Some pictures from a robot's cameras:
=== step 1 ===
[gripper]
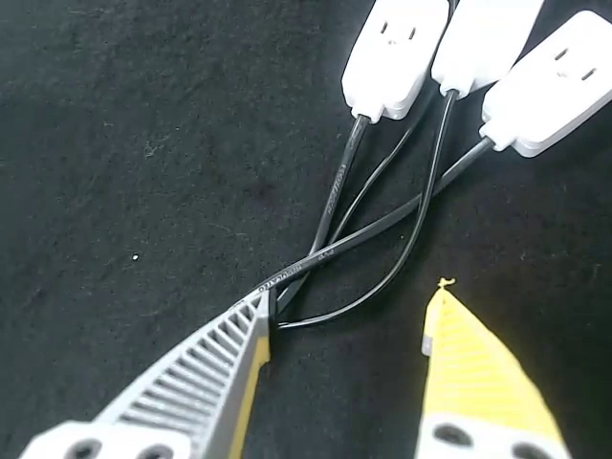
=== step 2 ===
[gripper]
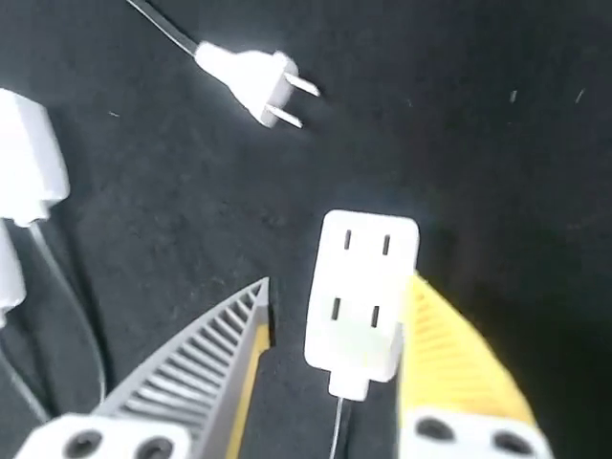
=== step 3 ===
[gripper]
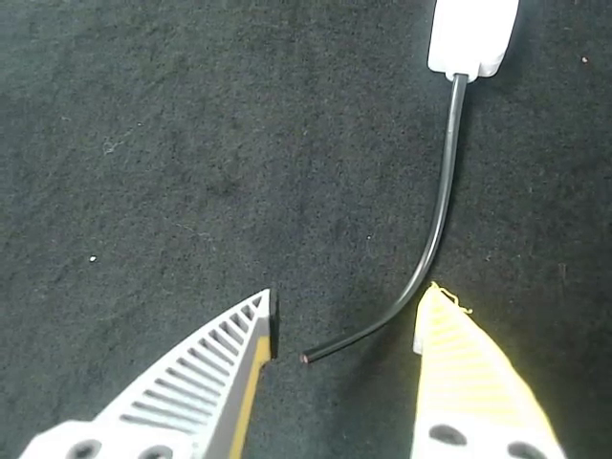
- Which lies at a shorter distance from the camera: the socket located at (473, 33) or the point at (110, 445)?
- the point at (110, 445)
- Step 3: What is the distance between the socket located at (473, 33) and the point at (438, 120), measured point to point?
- 3.3 centimetres
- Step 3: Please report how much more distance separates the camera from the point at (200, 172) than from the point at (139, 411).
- 10.1 centimetres
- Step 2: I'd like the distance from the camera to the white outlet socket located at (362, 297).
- 13.6 centimetres
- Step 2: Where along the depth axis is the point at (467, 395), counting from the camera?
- 8.4 centimetres
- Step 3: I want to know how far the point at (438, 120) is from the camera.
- 17.3 centimetres
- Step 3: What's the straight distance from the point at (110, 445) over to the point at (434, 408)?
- 6.2 centimetres
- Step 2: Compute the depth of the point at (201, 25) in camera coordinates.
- 18.8 centimetres
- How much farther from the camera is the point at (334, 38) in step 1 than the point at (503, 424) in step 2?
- 12.7 centimetres
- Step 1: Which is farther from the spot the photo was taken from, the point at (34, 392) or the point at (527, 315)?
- the point at (34, 392)
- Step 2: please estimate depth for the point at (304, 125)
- 16.9 centimetres
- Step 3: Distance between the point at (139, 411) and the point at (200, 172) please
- 11.7 centimetres
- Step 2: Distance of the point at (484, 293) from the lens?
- 14.5 centimetres
